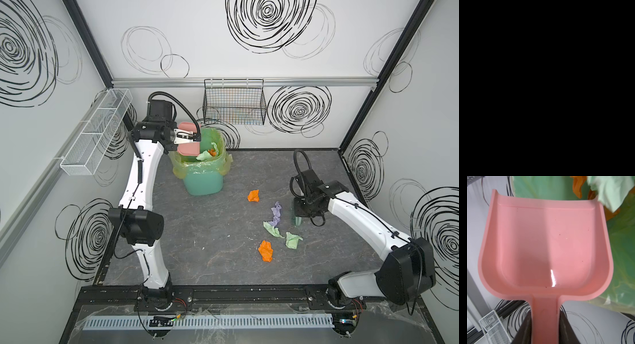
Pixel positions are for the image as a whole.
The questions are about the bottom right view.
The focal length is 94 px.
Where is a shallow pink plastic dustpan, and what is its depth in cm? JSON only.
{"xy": [543, 245], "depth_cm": 12.6}
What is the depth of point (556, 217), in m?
0.13
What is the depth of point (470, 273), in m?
0.30
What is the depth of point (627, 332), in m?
0.36
